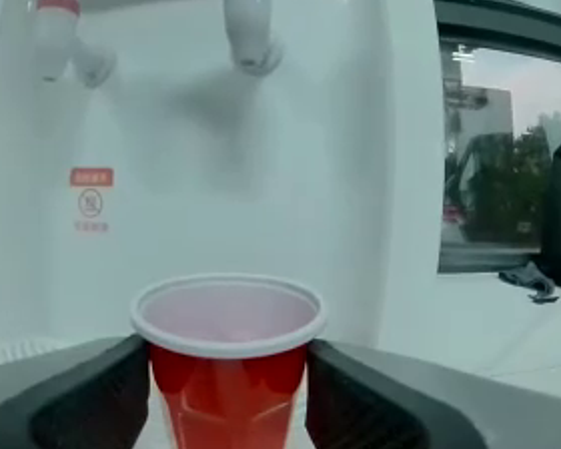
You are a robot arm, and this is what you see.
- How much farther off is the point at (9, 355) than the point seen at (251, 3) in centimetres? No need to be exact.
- 5cm, approximately.
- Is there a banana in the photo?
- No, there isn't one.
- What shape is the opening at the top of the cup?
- The opening is round.
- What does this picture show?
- A gripper holds a red cup with a white rim in front of a pale panel with spout-like parts above, and a window is on the right.
